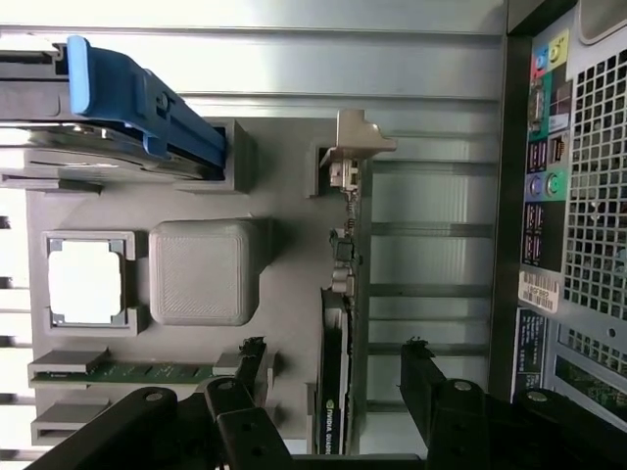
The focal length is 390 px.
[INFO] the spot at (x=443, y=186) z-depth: 24.5 centimeters.
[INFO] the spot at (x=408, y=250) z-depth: 24.9 centimeters.
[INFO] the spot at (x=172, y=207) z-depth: 24.2 centimeters.
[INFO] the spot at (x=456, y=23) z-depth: 23.5 centimeters.
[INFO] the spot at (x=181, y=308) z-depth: 10.5 centimeters.
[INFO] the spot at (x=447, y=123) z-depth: 24.1 centimeters.
